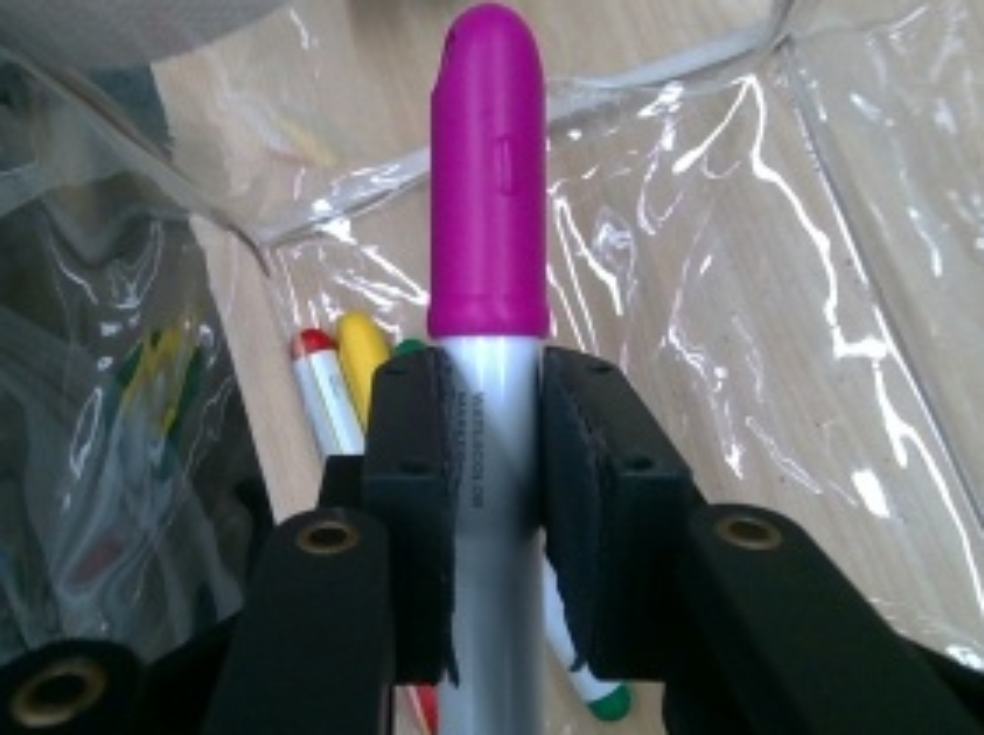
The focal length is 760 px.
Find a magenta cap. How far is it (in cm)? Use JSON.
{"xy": [492, 85], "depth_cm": 11.8}
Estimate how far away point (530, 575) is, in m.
0.101
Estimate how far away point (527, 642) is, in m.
0.097
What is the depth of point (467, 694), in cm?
9.5
